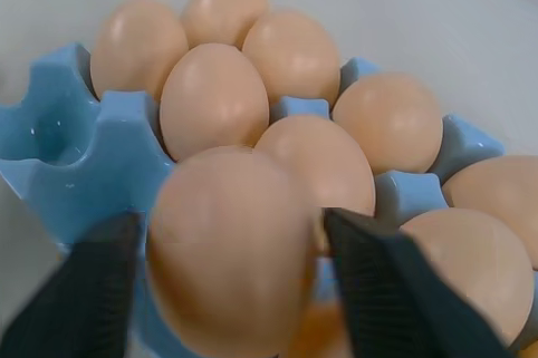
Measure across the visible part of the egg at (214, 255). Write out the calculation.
True size ≈ 3.6 cm
Edge pixels: (147, 255), (314, 255)
Size in pixels = 314 - 147 = 167 px
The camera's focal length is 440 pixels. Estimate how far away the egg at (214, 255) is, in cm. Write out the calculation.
Depth = focal length · true size / size in pixels = 440 · 3.6 / 167 = 9.5 cm
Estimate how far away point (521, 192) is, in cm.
13.8
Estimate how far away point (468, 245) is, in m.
0.121
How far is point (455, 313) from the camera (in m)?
0.065
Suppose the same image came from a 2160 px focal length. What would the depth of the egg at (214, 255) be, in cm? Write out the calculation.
Depth = focal length · true size / size in pixels = 2160 · 3.6 / 167 = 46.6 cm
